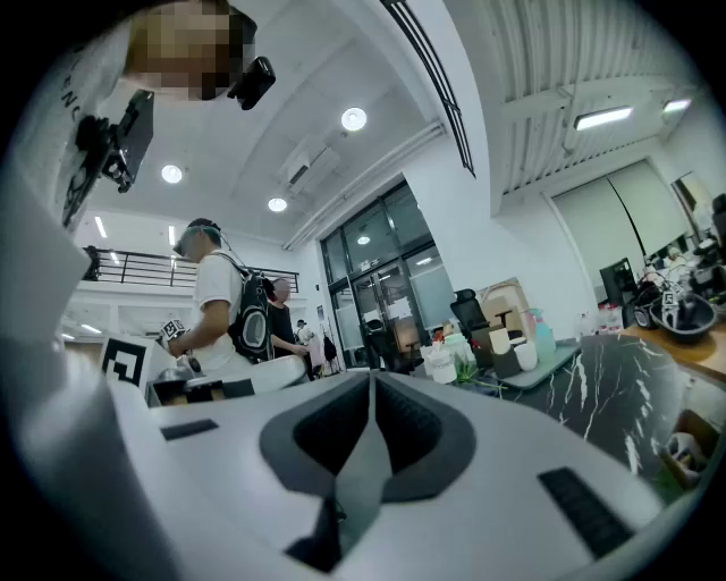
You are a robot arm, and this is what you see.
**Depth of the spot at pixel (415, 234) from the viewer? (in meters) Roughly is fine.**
Around 3.79 meters.

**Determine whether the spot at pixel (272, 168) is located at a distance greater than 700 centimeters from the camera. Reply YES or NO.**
NO.

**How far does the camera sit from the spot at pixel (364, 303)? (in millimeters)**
Around 4619 millimeters.

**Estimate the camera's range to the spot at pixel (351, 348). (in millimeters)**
Around 4710 millimeters.

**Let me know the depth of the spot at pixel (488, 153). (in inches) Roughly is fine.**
Around 53 inches.

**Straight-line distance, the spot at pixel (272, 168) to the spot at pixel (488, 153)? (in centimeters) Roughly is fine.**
Around 450 centimeters.

